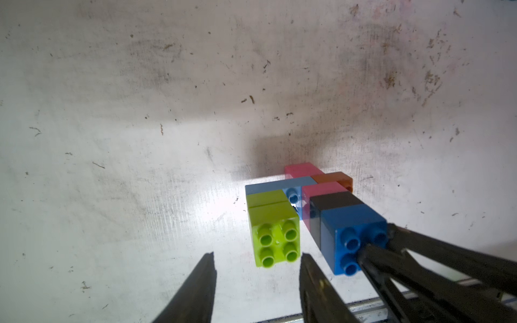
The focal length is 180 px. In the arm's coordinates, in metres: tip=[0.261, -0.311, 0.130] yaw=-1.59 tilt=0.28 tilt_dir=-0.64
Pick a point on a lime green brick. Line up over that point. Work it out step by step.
Lime green brick: pixel (275, 224)
Where the gripper would land: (251, 234)
Gap right in the image ≈ 0.016 m
Gap up in the image ≈ 0.006 m
Image right, in the arm's axes = (cos(yaw), sin(yaw)) = (cos(-1.59), sin(-1.59)) = (-0.019, -1.000)
Image up, in the arm's axes = (-sin(yaw), cos(yaw)) = (1.000, -0.019)
Move = gap right · image right + gap up · image up = 0.016 · (-0.019, -1.000) + 0.006 · (1.000, -0.019) = (0.006, -0.016) m
Target = tip + move = (0.261, -0.311) + (0.006, -0.016) = (0.267, -0.327) m
Distance to move = √(0.006² + (-0.016)²) = 0.017 m
Already lined up (within 0.02 m)? 0.017 < 0.02, so yes
